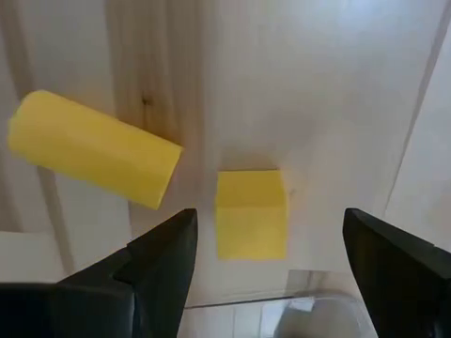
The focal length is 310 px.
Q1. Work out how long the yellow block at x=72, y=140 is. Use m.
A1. 0.061

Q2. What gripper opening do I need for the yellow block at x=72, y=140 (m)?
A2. 0.027

